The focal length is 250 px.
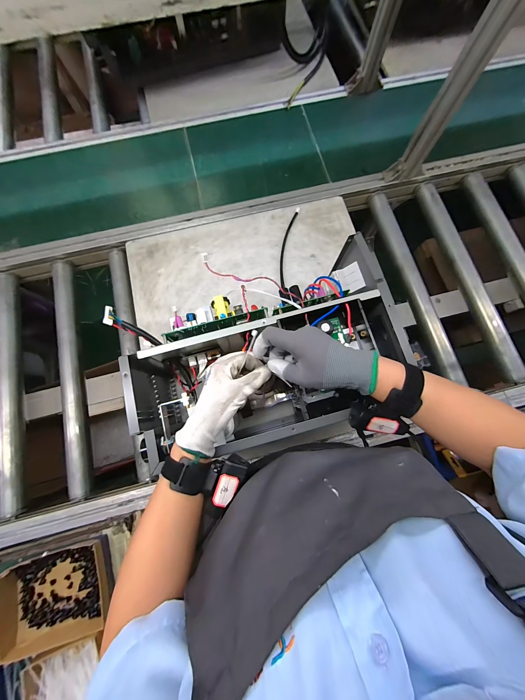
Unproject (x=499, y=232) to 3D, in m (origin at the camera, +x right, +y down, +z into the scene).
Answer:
(0.654, -0.326, 0.688)

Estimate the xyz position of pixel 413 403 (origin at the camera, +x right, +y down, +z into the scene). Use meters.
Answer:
(0.169, 0.060, 0.278)

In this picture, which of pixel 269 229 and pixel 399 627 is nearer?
pixel 399 627

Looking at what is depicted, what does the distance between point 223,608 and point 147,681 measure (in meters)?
0.09

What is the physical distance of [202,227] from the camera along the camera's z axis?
0.66 m

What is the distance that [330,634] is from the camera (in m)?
0.15

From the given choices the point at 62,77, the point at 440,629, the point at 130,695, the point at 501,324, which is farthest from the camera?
the point at 62,77

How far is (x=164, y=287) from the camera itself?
2.047ft

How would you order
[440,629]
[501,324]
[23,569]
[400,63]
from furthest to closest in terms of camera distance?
1. [400,63]
2. [501,324]
3. [23,569]
4. [440,629]

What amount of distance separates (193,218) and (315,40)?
0.76 m

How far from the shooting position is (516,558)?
6.34 inches

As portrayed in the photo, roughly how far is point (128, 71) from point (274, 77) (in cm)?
44.6

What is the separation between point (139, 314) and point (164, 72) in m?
0.82

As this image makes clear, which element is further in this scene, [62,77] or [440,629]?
[62,77]

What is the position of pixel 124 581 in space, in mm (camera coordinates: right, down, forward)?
(-137, 230, 247)

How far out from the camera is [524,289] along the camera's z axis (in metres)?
0.67

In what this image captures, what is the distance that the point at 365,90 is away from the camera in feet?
2.46

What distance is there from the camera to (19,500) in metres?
0.55

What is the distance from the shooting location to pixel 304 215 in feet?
2.19

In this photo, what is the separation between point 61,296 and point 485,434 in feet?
2.82

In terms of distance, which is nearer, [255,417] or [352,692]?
[352,692]

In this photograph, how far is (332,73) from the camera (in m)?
0.77

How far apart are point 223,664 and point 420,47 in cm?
151.6
